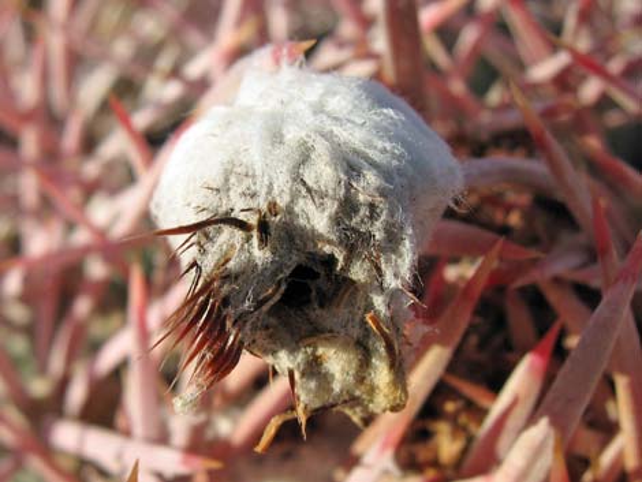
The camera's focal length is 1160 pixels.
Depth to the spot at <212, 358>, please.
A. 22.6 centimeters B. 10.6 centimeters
B.
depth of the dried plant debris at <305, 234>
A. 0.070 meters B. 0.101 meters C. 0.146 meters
B.
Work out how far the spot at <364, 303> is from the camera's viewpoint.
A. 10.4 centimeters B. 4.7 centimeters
A.
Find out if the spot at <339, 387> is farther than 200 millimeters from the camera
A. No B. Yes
A.
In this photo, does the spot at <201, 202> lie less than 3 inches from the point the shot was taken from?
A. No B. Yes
A.
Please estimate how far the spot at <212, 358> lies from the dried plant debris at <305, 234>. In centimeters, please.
1.5 centimeters.
